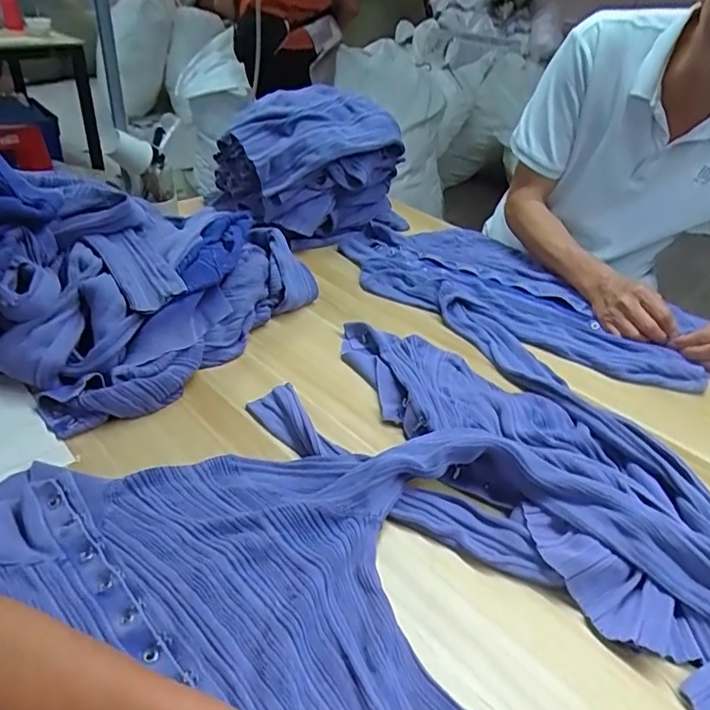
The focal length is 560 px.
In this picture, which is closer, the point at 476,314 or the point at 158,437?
the point at 158,437

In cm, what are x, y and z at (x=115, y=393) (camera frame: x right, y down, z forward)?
(-25.3, 4.1, 58.7)

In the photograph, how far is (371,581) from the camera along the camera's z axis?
465 mm

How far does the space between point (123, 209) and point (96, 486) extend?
1.170ft

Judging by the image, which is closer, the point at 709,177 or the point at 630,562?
the point at 630,562

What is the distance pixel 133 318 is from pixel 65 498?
0.722 feet

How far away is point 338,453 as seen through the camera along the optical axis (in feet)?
1.827

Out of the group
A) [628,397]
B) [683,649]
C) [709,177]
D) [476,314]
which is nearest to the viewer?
[683,649]

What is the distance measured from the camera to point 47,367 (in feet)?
2.018

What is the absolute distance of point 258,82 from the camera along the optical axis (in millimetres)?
1597

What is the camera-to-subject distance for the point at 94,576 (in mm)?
445

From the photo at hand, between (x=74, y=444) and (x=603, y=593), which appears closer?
(x=603, y=593)

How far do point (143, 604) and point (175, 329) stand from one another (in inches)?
12.50

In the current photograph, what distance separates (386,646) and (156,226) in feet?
1.955

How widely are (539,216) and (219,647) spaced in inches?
33.47

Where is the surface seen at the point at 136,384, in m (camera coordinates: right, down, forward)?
(-0.234, 0.032, 0.597)

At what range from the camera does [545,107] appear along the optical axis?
92.7 cm

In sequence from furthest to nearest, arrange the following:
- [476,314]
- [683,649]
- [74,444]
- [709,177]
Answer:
[709,177]
[476,314]
[74,444]
[683,649]

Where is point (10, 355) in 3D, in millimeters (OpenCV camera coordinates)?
(-381, 0, 616)

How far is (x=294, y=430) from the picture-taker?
59.9 cm

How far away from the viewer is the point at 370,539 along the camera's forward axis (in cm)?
49.5

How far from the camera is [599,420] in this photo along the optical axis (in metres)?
0.621

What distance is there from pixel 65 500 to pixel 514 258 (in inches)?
31.59
